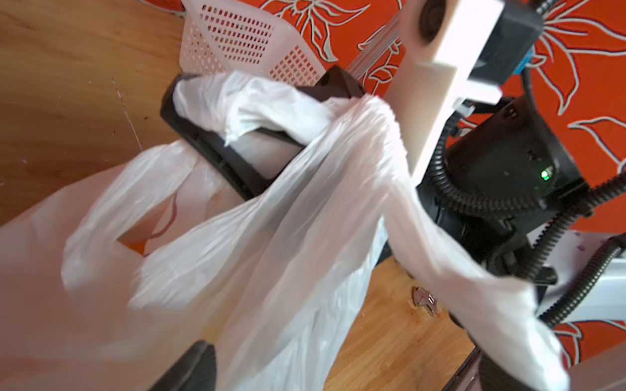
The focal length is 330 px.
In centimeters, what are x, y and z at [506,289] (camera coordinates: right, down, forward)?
(4.6, 2.1, 7.6)

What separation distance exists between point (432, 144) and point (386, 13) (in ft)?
2.690

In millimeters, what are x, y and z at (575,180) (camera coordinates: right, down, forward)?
(146, -8, 171)

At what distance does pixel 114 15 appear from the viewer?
1.633ft

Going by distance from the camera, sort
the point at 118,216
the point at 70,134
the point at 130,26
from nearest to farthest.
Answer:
the point at 118,216 → the point at 70,134 → the point at 130,26

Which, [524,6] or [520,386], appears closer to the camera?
[520,386]

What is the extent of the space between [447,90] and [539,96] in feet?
2.260

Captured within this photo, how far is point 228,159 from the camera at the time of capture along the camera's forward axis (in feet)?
0.422

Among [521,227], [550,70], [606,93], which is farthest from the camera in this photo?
[550,70]

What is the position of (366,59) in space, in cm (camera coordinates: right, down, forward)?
(15.6, -36.8, 92.1)

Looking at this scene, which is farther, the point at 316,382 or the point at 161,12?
the point at 161,12

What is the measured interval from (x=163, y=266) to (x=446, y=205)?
0.141 metres

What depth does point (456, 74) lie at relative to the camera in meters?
0.121

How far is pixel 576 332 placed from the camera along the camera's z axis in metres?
0.622

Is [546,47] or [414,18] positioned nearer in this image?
[414,18]

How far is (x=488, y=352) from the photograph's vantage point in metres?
0.081

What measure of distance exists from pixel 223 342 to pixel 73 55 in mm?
443

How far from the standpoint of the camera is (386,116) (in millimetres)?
129

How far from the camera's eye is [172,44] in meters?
0.552

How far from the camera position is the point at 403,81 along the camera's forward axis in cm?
14.7

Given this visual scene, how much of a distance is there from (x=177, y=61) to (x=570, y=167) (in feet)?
1.778

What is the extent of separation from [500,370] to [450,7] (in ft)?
0.347

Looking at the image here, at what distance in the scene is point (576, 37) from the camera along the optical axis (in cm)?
59.6
